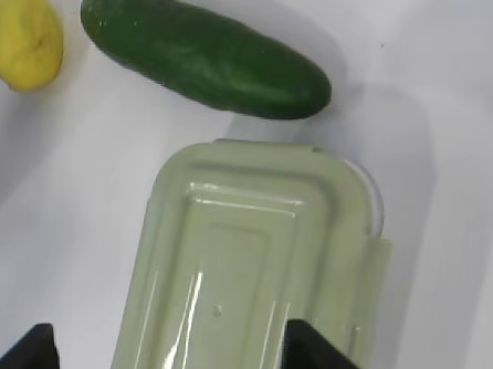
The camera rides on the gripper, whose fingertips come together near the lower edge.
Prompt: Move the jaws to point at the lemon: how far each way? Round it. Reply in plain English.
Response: Along its own axes, the gripper should go toward the lemon by 3 inches left and 2 inches up.

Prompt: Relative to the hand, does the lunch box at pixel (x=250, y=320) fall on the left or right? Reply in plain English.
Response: Horizontally, the lunch box is offset from the gripper to the right.

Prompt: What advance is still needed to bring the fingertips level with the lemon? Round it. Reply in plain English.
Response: Only counting the approach direction, the lemon is forward of the fingertip plane by 11 inches.

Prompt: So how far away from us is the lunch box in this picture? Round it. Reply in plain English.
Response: From the lens, the lunch box is about 9 inches away.

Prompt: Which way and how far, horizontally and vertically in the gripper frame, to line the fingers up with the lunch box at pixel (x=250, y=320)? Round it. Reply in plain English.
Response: Aligning the claw with the lunch box at pixel (x=250, y=320) in gripper coordinates takes 1 inch right and 2 inches down.

